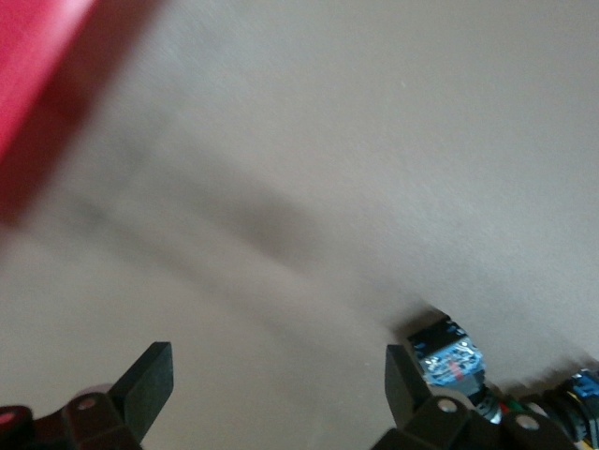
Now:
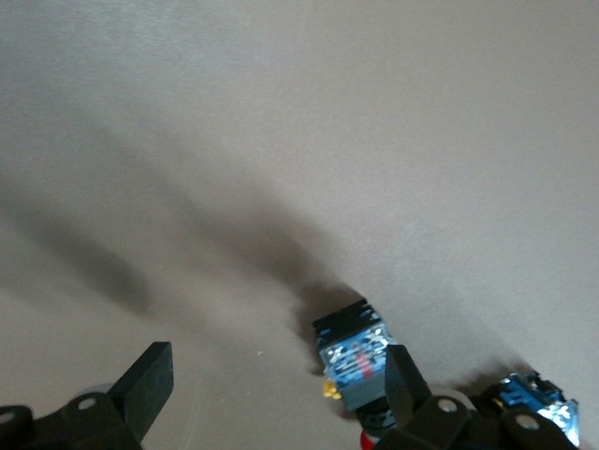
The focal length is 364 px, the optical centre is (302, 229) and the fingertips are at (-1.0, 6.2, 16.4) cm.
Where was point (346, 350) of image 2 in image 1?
[441, 359]
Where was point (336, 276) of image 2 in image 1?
[423, 300]
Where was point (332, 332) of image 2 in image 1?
[427, 346]
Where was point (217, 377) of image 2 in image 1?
[334, 384]
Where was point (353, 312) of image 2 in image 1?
[441, 328]
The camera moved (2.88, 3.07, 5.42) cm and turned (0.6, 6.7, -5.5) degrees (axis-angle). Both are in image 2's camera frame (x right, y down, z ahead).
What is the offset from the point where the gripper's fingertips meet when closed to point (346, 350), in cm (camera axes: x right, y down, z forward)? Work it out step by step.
Same point in image 1: (441, 359)
Lens distortion: small
Corrected for the turn = (441, 359) rotated by (-0.6, -6.7, 5.5) degrees = (382, 369)
Shift in x = 382 − 346 = 36 px
Pixels from centre = 382 − 302 = 80 px
Depth = (focal length × move right − pixels from centre × move ahead) / shift = (364 × 2.88 − 80 × 5.42) / 36 = (1048.32 − 433.6) / 36 = 614.72 / 36 = 17.1 cm
Right of the camera = (x − centre x) × depth / focal length = (346 − 302) × 17.1 / 364 = 2.1 cm
Down from the camera = (y − centre y) × depth / focal length = (350 − 229) × 17.1 / 364 = 5.7 cm
From the fingertips = (right, down, depth) − fingertips = (2.1, 5.7, 17.1) − (-1.0, 6.2, 16.4) = (3.1, -0.5, 0.7) cm
Between the fingers? maybe
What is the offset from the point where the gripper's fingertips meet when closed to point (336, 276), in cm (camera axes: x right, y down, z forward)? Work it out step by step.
Same point in image 1: (423, 300)
Lens distortion: small
Corrected for the turn = (423, 300) rotated by (-0.6, -6.7, 5.5) degrees = (370, 311)
Shift in y = 311 − 276 = 35 px
Pixels from centre = 311 − 229 = 82 px
Depth = (focal length × move down − pixels from centre × move ahead) / shift = (364 × 3.07 − 82 × 5.42) / 35 = (1117.48 − 444.44) / 35 = 673.04 / 35 = 19.2 cm
Right of the camera = (x − centre x) × depth / focal length = (336 − 302) × 19.2 / 364 = 1.8 cm
Down from the camera = (y − centre y) × depth / focal length = (276 − 229) × 19.2 / 364 = 2.5 cm
From the fingertips = (right, down, depth) − fingertips = (1.8, 2.5, 19.2) − (-1.0, 6.2, 16.4) = (2.8, -3.7, 2.8) cm
Between the fingers? no
